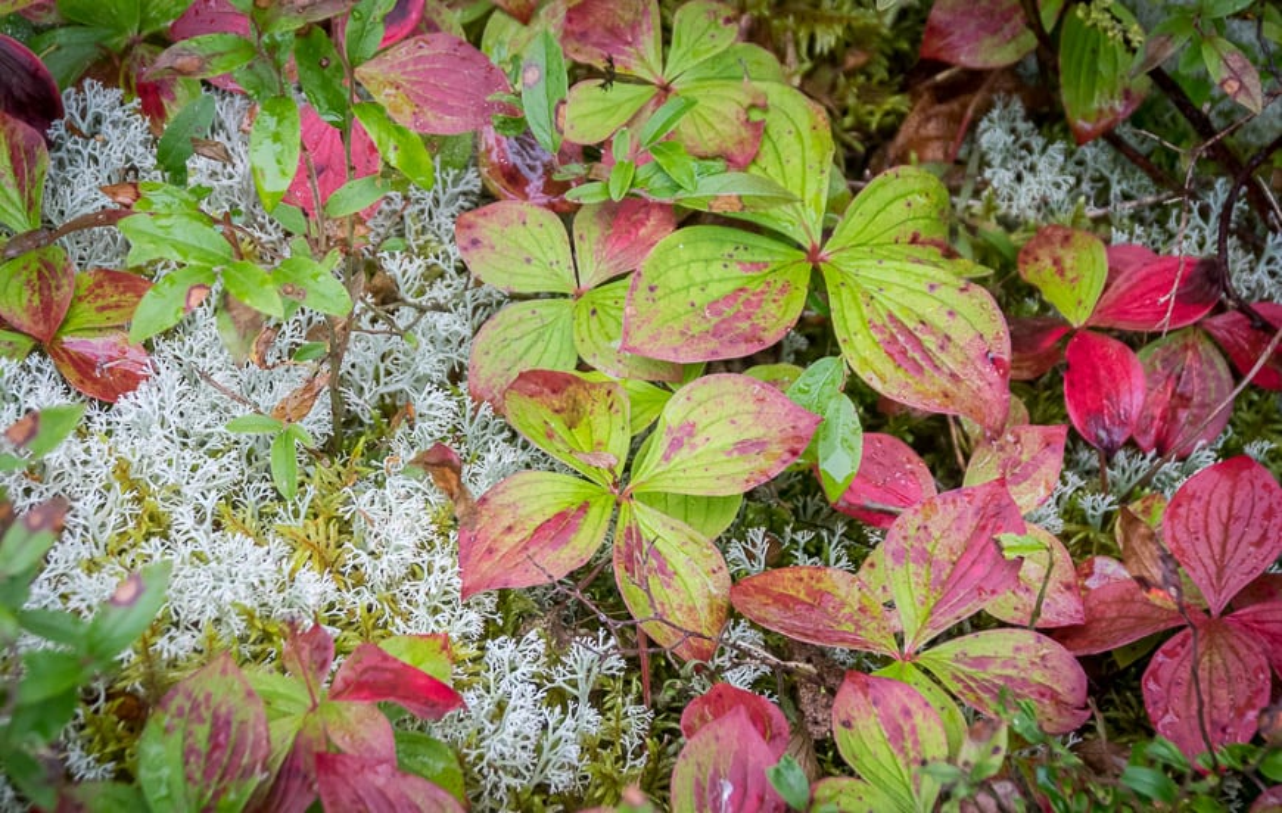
The distance between the camera and the red leaf near (949, 558) comes out to 27 cm.
The camera sees the variegated red and green leaf near (722, 438) at a depth of 28 cm.
The width of the variegated red and green leaf near (722, 438) is 3 cm.
The real-world width of the red leaf near (949, 558) is close to 3 cm.
At its longest, the variegated red and green leaf near (722, 438) measures roughly 4 cm.
Measured end to end, the red leaf near (949, 558) is approximately 4 cm.
